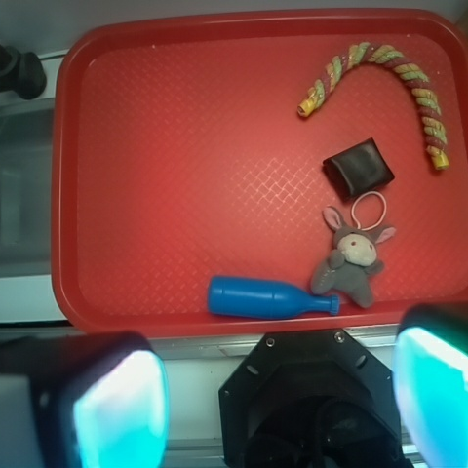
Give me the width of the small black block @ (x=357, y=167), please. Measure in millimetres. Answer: about 49 millimetres
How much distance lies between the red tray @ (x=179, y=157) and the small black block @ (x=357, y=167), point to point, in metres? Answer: about 0.164 metres
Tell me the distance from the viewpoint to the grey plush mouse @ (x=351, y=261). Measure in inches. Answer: about 10.4 inches
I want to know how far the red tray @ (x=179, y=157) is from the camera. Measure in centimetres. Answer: about 30.1 centimetres
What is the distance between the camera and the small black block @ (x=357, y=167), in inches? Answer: about 11.1 inches
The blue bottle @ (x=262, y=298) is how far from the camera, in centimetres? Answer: about 26.9 centimetres
